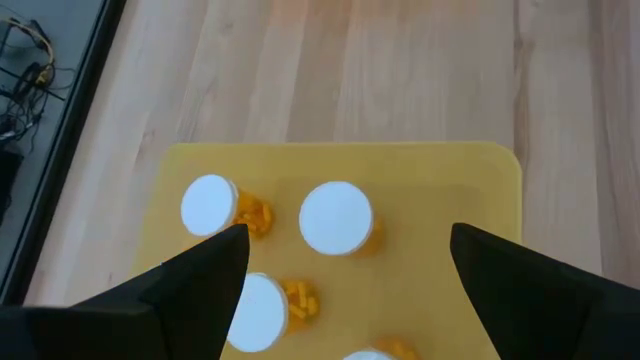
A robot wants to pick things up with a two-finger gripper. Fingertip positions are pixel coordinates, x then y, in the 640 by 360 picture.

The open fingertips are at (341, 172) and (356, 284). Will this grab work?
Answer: Yes

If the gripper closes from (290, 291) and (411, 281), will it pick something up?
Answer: No

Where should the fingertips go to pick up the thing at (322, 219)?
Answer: [[325, 268], [371, 181]]

